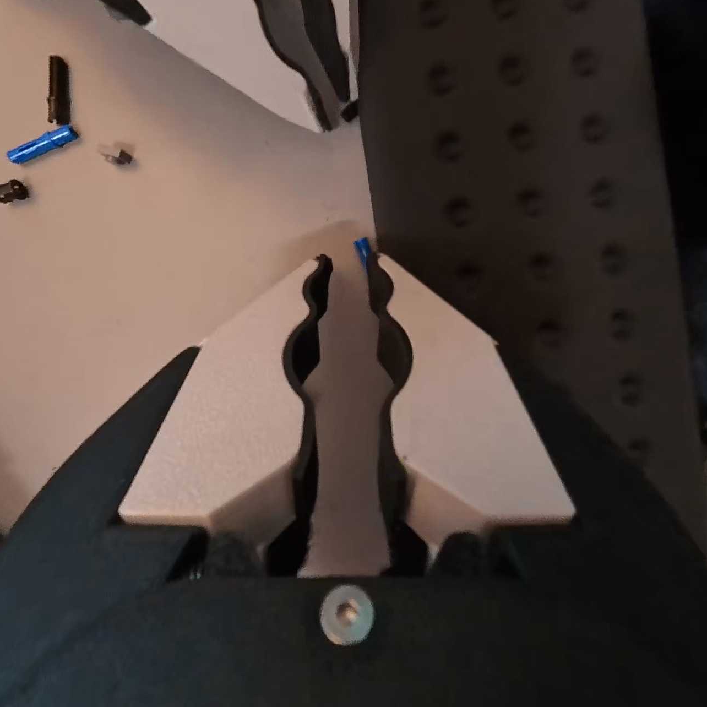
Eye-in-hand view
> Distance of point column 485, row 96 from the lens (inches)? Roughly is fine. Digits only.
5
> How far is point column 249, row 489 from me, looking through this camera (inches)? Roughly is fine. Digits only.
3
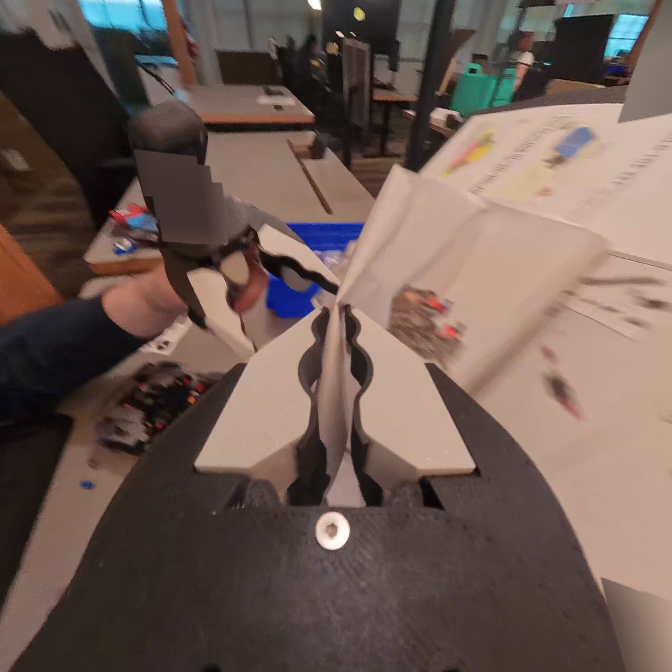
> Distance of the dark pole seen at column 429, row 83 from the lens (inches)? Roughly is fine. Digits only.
29
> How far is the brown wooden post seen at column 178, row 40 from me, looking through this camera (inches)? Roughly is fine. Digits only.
134
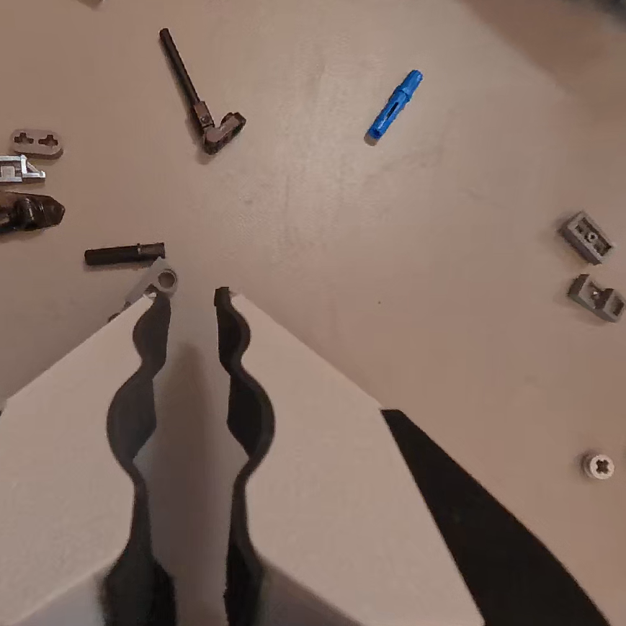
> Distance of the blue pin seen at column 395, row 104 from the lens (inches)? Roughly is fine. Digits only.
8
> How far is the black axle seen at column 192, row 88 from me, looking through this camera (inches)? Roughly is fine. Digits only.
7
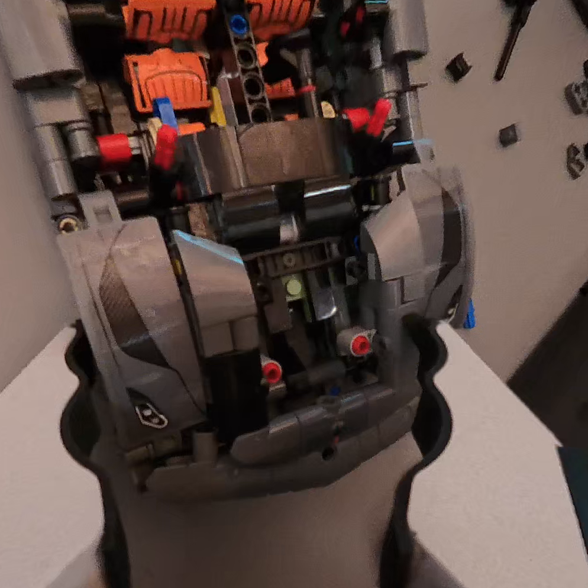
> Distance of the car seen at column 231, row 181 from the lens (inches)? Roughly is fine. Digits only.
5
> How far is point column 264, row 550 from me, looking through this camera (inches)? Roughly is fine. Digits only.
7
